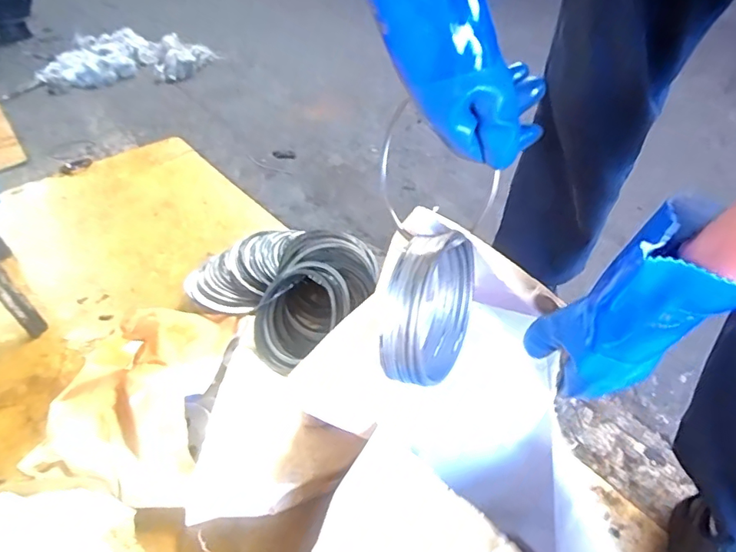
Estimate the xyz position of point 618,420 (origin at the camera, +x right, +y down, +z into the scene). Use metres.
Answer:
(0.363, 0.209, 0.729)

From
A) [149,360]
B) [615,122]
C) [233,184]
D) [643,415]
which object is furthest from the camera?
[233,184]

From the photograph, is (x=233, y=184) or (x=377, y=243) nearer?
(x=377, y=243)

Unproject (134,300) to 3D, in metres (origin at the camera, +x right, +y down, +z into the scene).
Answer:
(-0.467, 0.050, 1.006)

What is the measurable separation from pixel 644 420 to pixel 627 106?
0.444 meters

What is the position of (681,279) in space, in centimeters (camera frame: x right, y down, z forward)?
(20.8, 0.2, 33.3)

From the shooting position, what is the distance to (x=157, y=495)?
64.4 centimetres

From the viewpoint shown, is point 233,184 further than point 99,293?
Yes

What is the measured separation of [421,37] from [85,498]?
657 mm

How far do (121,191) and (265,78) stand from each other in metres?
0.662

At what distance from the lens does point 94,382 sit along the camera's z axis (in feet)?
2.555

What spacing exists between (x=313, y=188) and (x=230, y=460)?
2.483 ft

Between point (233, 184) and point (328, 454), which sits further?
point (233, 184)

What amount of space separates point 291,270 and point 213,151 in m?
0.760

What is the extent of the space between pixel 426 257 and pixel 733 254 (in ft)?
0.757

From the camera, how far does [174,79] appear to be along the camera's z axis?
1.803m

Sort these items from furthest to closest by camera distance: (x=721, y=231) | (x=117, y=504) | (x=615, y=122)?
(x=117, y=504) > (x=615, y=122) > (x=721, y=231)

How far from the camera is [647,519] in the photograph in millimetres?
617

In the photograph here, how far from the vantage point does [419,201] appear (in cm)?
120.7

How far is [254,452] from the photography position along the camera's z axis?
660 millimetres

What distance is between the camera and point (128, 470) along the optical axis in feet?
2.271

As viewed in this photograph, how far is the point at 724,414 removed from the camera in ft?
1.669

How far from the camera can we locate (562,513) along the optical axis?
483mm
